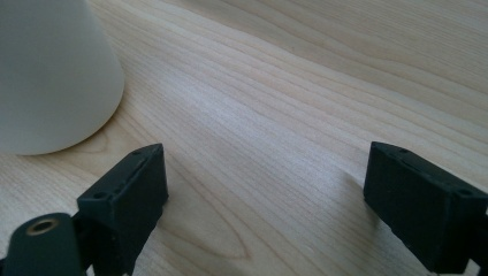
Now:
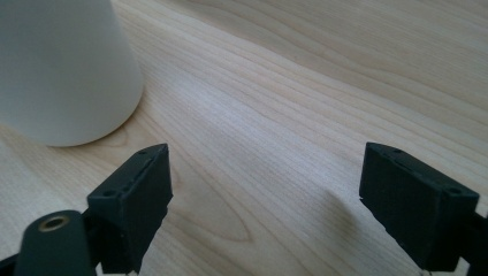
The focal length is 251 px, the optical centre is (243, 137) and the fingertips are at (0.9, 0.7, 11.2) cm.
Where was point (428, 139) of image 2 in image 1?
[442, 135]
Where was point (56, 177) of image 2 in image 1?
[27, 190]
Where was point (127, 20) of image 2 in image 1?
[108, 11]
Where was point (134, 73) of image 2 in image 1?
[113, 69]
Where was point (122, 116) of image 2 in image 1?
[102, 118]
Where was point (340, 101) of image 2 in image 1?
[343, 96]
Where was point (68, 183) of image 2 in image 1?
[40, 196]
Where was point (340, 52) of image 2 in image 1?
[341, 41]
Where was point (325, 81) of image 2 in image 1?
[326, 73]
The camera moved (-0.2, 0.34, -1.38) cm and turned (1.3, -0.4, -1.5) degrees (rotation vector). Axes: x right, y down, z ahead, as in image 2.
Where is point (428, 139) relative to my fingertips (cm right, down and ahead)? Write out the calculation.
Match in image 1: (442, 135)
Lens distortion: small
With the camera's turn undone = (442, 135) rotated by (-1.3, 0.4, 1.5) degrees = (445, 146)
Parallax in x = 445 - 428 = 17 px
Pixels from centre = 445 - 243 = 202 px
Depth = (focal length * move right - pixels from centre * move ahead) / parallax = (251 * (-0.2) - 202 * (-1.38)) / 17 = (-50.2 - (-278.76)) / 17 = 228.56 / 17 = 13.4 cm
Right of the camera = (x - centre x) * depth / focal length = (428 - 243) * 13.4 / 251 = 9.9 cm
Down from the camera = (y - centre y) * depth / focal length = (139 - 137) * 13.4 / 251 = 0.1 cm
Offset = (right, down, depth) - fingertips = (9.9, 0.1, 13.4) - (0.9, 0.7, 11.2) = (9.0, -0.6, 2.2) cm
Between the fingers? no
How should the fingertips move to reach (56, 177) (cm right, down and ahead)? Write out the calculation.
Match in image 1: (27, 190)
Lens distortion: small
With the camera's turn undone = (27, 190) rotated by (-1.3, 0.4, 1.5) degrees = (28, 190)
Parallax in x = 28 - 56 = -28 px
Pixels from centre = 28 - 243 = -215 px
Depth = (focal length * move right - pixels from centre * move ahead) / parallax = (251 * (-0.2) - (-215) * (-1.38)) / (-28) = (-50.2 - 296.7) / (-28) = -346.9 / (-28) = 12.4 cm
Right of the camera = (x - centre x) * depth / focal length = (56 - 243) * 12.4 / 251 = -9.2 cm
Down from the camera = (y - centre y) * depth / focal length = (177 - 137) * 12.4 / 251 = 2.0 cm
Offset = (right, down, depth) - fingertips = (-9.2, 2.0, 12.4) - (0.9, 0.7, 11.2) = (-10.1, 1.3, 1.2) cm
Between the fingers? no
